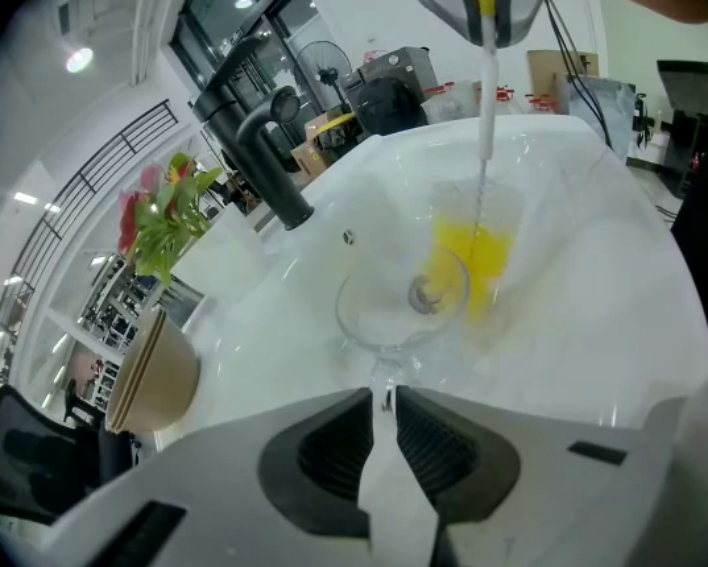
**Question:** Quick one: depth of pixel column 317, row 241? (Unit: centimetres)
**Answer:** 19.7 centimetres

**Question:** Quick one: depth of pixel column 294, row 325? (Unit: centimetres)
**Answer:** 13.6 centimetres

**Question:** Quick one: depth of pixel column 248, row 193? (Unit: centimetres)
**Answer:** 354.5 centimetres

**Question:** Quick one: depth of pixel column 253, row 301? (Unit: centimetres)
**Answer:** 17.9 centimetres

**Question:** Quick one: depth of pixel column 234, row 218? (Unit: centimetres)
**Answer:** 16.8 centimetres

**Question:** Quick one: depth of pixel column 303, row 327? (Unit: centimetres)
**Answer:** 13.1 centimetres

